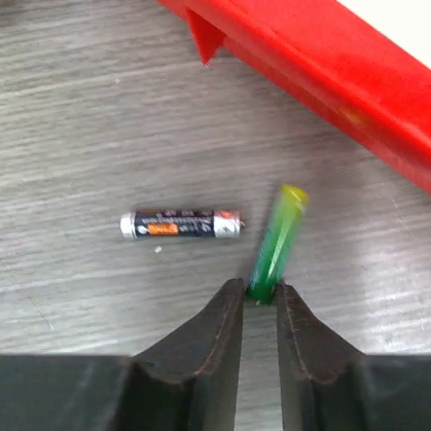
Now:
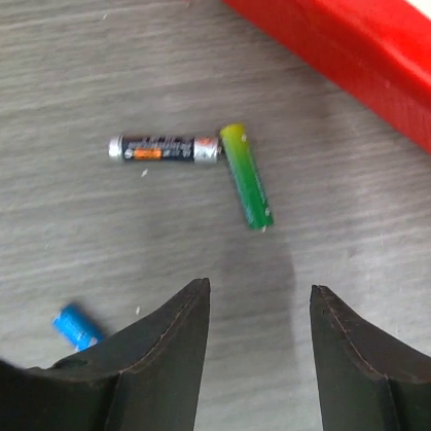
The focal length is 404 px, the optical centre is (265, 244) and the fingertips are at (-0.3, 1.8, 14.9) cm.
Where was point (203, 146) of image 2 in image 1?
[223, 220]
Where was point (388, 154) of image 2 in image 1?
[430, 228]
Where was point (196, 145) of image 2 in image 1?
[217, 219]
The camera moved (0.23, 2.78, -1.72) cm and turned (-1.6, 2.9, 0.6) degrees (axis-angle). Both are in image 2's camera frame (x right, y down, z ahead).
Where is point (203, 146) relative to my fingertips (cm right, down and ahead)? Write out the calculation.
Match in image 1: (223, 220)
Lens distortion: small
Without the rotation = (223, 220) rotated by (1.6, -2.9, -0.6) degrees = (202, 209)
Parallax in y = 209 − 146 = 63 px
Pixels from centre = 209 − 244 = -35 px
Depth = (focal length × move down − pixels from centre × move ahead) ÷ parallax = (404 × 2.78 − (-35) × (-1.72)) ÷ 63 = (1123.12 − 60.2) ÷ 63 = 1062.92 ÷ 63 = 16.9 cm
Right of the camera = (x − centre x) × depth ÷ focal length = (203 − 265) × 16.9 ÷ 404 = -2.6 cm
Down from the camera = (y − centre y) × depth ÷ focal length = (146 − 244) × 16.9 ÷ 404 = -4.1 cm
From the fingertips = (right, down, depth) − fingertips = (-2.6, -4.1, 16.9) − (-0.3, 1.8, 14.9) = (-2.3, -5.9, 2.0) cm
Between the fingers? no
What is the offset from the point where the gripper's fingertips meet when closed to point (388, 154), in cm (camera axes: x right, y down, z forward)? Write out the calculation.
Match in image 1: (430, 228)
Lens distortion: small
Without the rotation = (430, 228) rotated by (1.6, -2.9, -0.6) degrees = (407, 216)
Parallax in y = 216 − 154 = 62 px
Pixels from centre = 216 − 244 = -28 px
Depth = (focal length × move down − pixels from centre × move ahead) ÷ parallax = (404 × 2.78 − (-28) × (-1.72)) ÷ 62 = (1123.12 − 48.16) ÷ 62 = 1074.96 ÷ 62 = 17.3 cm
Right of the camera = (x − centre x) × depth ÷ focal length = (388 − 265) × 17.3 ÷ 404 = 5.3 cm
Down from the camera = (y − centre y) × depth ÷ focal length = (154 − 244) × 17.3 ÷ 404 = -3.9 cm
From the fingertips = (right, down, depth) − fingertips = (5.3, -3.9, 17.3) − (-0.3, 1.8, 14.9) = (5.6, -5.7, 2.4) cm
Between the fingers? no
